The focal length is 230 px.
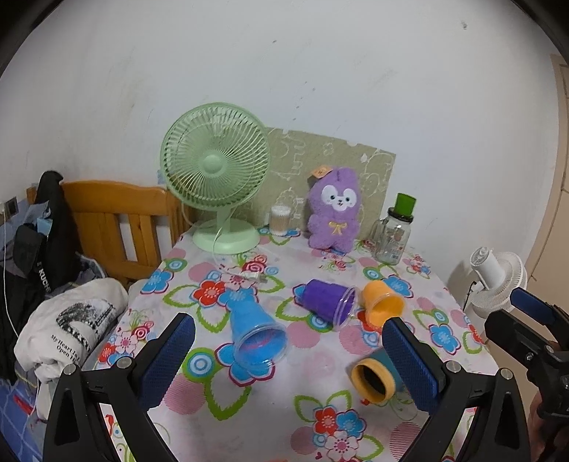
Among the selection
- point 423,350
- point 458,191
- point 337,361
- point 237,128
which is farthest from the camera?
point 458,191

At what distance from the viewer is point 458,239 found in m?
0.691

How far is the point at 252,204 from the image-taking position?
0.642 m

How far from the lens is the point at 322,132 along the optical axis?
22.03 inches

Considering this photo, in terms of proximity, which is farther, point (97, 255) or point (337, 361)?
point (97, 255)

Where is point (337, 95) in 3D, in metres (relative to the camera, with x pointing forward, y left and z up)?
(0.513, -0.138, 0.366)

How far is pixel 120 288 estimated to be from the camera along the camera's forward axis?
1.707 ft

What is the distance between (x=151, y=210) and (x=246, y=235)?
0.315 metres

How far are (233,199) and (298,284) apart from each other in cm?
21.5

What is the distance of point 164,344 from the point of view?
7.4cm

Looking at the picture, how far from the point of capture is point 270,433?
0.578ft

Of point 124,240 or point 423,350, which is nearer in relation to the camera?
point 423,350

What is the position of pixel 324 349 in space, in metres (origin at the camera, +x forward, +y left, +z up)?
(0.300, -0.060, -0.176)

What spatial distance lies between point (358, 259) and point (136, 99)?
796mm

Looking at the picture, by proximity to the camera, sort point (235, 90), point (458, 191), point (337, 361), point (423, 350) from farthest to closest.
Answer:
point (458, 191)
point (235, 90)
point (337, 361)
point (423, 350)

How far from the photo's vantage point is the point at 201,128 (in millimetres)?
359

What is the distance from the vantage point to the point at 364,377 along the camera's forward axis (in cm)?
24.8

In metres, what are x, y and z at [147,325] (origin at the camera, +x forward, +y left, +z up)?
(0.286, 0.217, -0.143)

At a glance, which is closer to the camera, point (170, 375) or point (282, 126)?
point (170, 375)

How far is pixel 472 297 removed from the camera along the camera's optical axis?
60.4 centimetres

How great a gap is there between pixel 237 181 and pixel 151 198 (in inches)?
13.36

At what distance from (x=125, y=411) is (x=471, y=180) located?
37.19 inches

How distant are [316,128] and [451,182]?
0.490m
